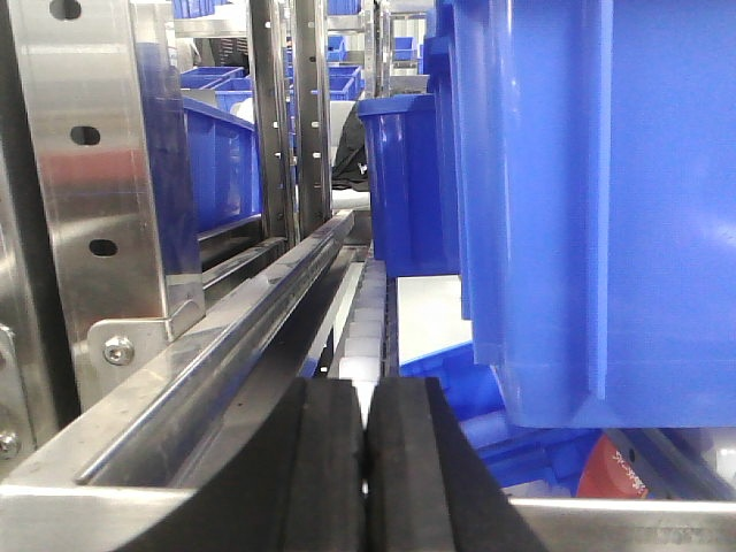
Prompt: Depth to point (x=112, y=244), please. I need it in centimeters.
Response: 27.5 cm

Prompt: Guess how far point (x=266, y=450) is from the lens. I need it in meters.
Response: 0.081 m

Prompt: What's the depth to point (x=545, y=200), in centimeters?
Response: 20.1 cm

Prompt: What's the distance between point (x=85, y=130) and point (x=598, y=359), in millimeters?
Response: 231 mm

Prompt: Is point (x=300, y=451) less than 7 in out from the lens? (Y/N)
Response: Y

